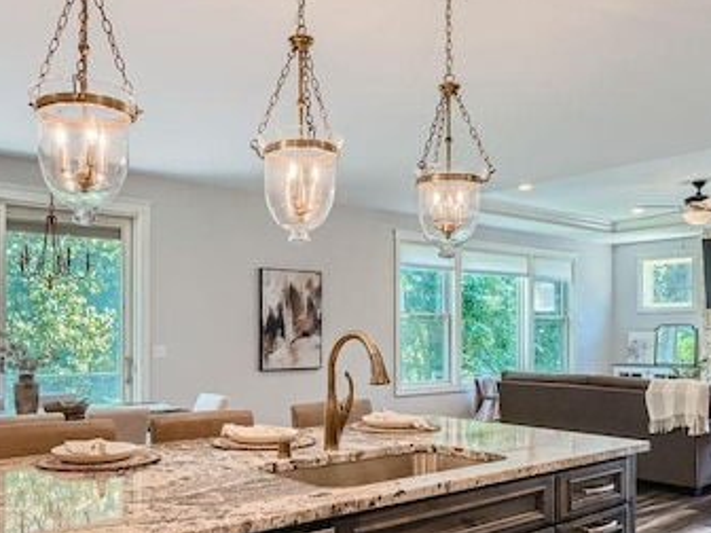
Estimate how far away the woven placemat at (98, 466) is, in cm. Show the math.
Edges: (35, 464), (160, 458)
True span ≈ 38.2 cm
Apparent span = √((160 - 35)² + (464 - 458)²) = 125 px
Focal length ≈ 690 px
Depth = focal length · true span / apparent span = 690 · 38.2 / 125 = 210.9 cm
